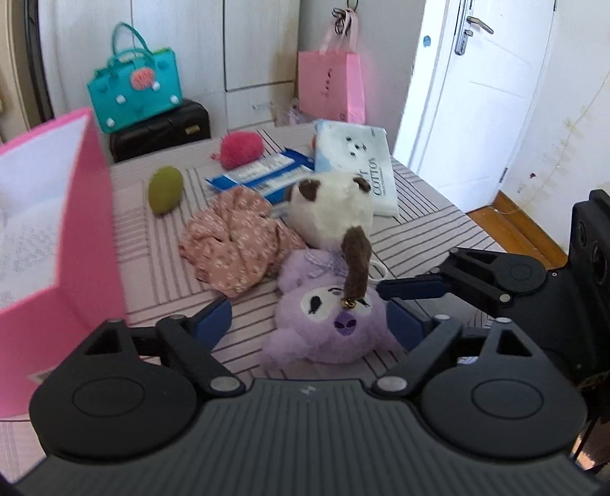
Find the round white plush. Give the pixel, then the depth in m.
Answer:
(332, 210), 0.214 m

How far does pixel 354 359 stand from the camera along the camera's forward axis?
178 mm

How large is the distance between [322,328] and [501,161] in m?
1.574

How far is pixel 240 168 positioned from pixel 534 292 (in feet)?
1.048

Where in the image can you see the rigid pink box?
(53, 229)

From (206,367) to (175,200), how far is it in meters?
0.254

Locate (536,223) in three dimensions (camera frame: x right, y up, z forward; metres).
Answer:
(1.334, 0.069, 1.256)

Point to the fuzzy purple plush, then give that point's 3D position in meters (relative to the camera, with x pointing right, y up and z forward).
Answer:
(328, 324), at (0.013, -0.054, 0.167)

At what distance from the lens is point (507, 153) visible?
1218 mm

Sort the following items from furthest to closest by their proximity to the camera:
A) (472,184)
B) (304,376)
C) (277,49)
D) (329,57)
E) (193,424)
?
(472,184), (277,49), (329,57), (304,376), (193,424)

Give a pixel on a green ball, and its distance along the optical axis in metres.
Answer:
(166, 190), 0.271 metres

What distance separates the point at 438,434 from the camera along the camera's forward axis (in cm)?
4.2

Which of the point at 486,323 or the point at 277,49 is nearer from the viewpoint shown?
the point at 486,323

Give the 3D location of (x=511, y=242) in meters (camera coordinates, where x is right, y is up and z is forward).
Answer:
(1.153, -0.040, 1.310)

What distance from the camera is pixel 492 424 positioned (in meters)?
0.039

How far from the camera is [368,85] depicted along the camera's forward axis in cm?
85.5

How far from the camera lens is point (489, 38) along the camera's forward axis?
2.194ft

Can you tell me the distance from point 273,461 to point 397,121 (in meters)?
0.920

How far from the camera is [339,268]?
206 mm

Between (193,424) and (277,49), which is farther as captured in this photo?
(277,49)

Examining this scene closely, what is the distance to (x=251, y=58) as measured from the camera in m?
1.019
